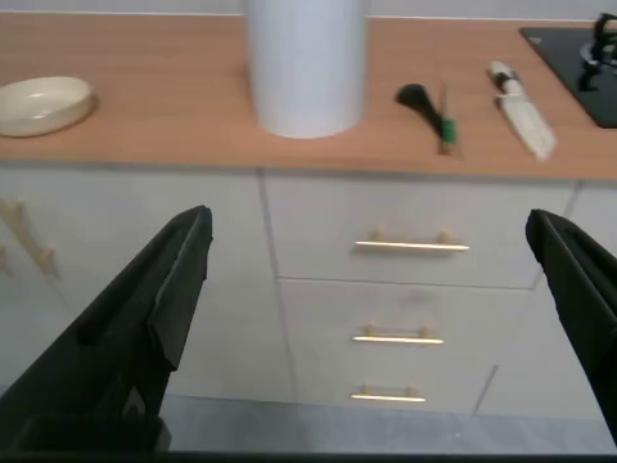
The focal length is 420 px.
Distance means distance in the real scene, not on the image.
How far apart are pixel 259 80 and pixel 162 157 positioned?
133mm

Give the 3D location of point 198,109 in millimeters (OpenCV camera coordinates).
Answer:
(-134, -150, 531)

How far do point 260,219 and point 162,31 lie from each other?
0.488m

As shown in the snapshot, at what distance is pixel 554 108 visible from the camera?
517 millimetres

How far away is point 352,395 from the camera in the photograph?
852 millimetres

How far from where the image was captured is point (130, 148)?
1.532 ft

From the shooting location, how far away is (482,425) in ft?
3.009

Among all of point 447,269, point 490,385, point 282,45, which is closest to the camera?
point 282,45

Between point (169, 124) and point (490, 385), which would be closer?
point (169, 124)

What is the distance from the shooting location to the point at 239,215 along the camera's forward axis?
537 mm

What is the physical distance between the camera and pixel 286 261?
0.588 metres

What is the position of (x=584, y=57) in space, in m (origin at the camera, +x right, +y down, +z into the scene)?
(0.431, -0.273, 0.623)

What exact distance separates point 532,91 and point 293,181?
358 millimetres

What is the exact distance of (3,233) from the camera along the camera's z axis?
2.056ft

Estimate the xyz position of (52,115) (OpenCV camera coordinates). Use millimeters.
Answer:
(-288, -132, 499)

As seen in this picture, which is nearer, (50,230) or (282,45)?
(282,45)

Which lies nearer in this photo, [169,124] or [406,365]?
[169,124]

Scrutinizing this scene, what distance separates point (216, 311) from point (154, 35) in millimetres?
506

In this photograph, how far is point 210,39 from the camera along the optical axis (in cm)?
75.3

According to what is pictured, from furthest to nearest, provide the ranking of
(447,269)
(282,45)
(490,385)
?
(490,385), (447,269), (282,45)

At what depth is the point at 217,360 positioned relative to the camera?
0.809 m

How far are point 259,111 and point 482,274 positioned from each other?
1.194 ft

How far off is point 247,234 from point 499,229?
0.320m
